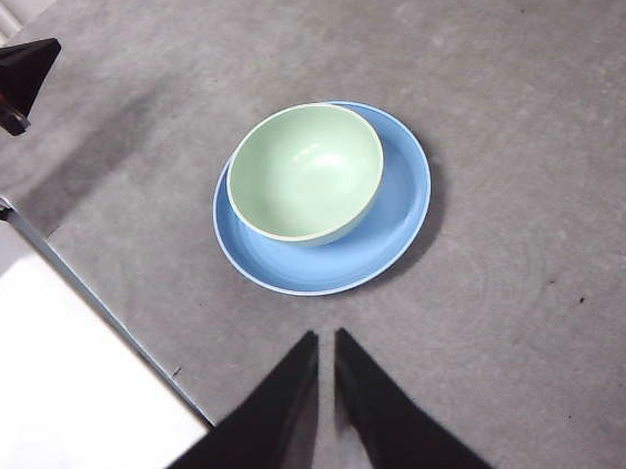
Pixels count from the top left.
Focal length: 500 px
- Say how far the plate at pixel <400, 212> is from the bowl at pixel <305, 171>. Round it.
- They're about 10 centimeters apart.
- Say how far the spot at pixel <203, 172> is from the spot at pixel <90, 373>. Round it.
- They're about 22 centimeters apart.
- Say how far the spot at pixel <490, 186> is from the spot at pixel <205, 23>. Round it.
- They're about 41 centimeters apart.
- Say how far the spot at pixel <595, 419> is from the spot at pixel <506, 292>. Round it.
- They're about 10 centimeters apart.
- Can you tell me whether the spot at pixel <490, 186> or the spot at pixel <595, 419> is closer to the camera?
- That would be the spot at pixel <595, 419>.
